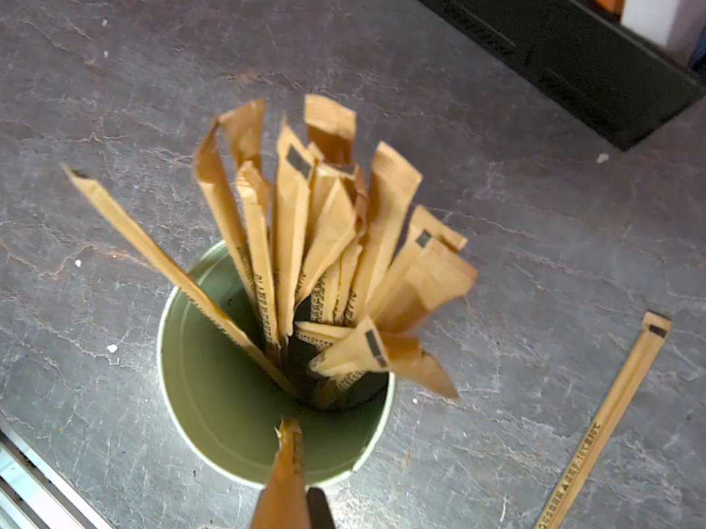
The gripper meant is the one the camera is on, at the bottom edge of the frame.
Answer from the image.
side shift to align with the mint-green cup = Left 1.5 inches
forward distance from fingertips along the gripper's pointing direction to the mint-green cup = 4.5 inches
